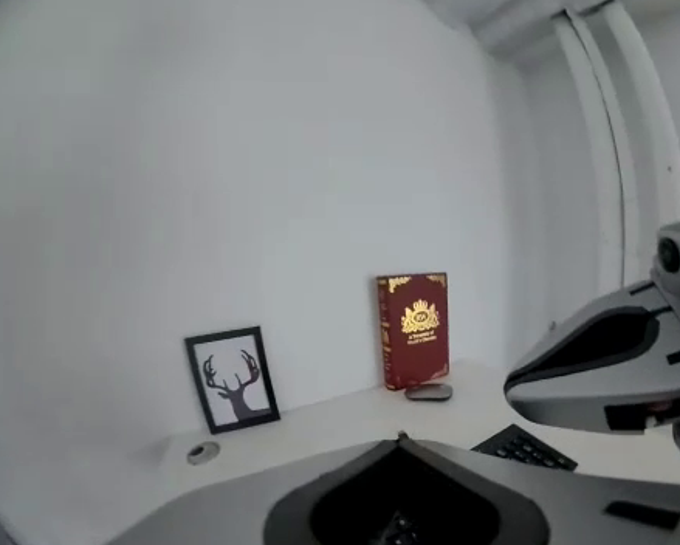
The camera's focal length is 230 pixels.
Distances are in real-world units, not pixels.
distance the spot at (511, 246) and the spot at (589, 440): approximately 671 mm
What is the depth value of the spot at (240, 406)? approximately 430 mm
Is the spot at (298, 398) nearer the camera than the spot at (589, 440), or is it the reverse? the spot at (589, 440)
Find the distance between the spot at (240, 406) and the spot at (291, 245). approximately 353 mm
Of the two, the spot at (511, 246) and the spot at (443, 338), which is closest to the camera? the spot at (443, 338)
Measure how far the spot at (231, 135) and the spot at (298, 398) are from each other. approximately 595 mm
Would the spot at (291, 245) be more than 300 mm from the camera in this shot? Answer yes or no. yes
